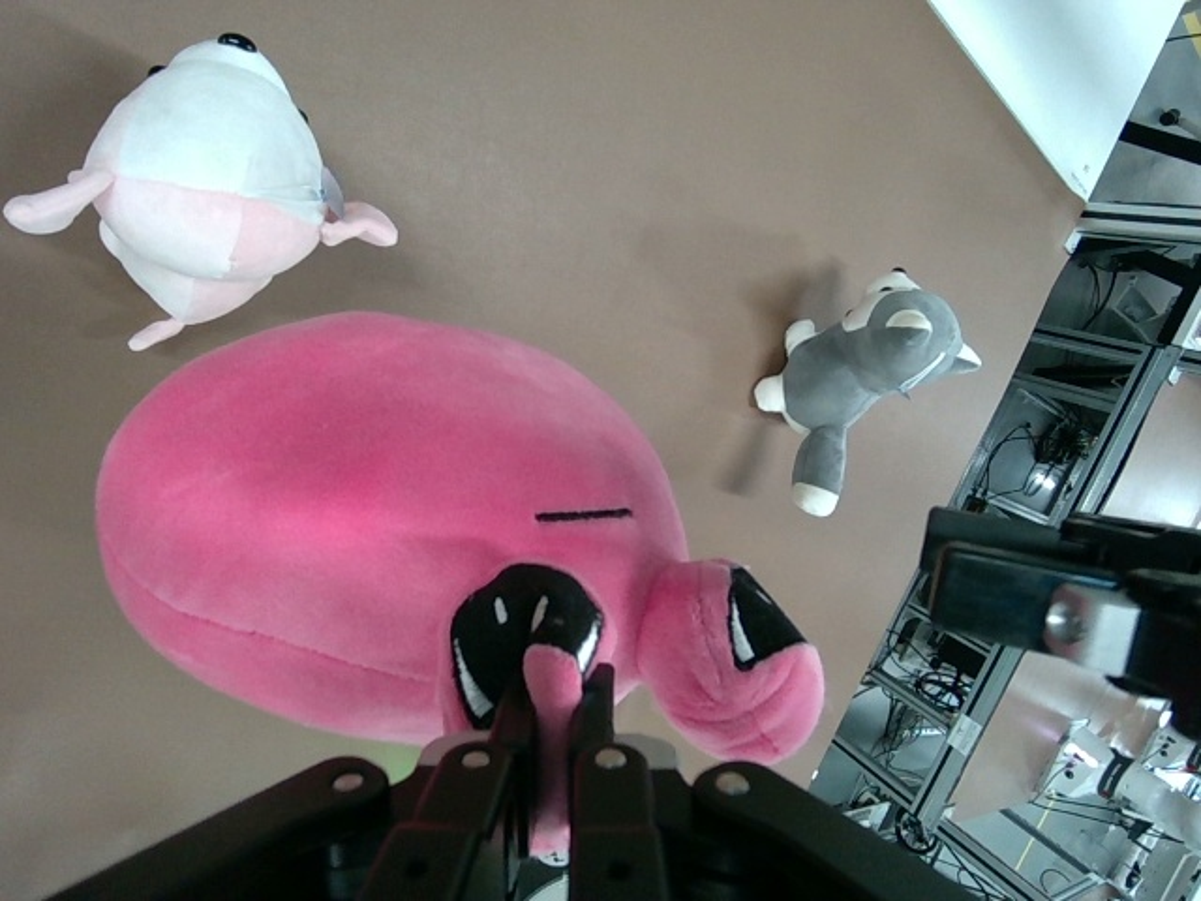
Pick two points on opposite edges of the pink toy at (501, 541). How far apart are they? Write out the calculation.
Actual size ~ 17.4 cm
Edge pixels: (98, 488), (749, 575)
Size in the image = sqrt((749 - 98)**2 + (575 - 488)**2) = 657 px
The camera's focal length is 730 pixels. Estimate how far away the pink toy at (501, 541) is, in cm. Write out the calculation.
Depth = focal length * actual size / size in the image = 730 * 17.4 / 657 = 19.3 cm
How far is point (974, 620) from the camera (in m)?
0.219
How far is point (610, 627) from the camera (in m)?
0.193
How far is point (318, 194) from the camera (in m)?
0.361
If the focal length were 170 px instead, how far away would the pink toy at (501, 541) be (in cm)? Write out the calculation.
Depth = focal length * actual size / size in the image = 170 * 17.4 / 657 = 4.5 cm
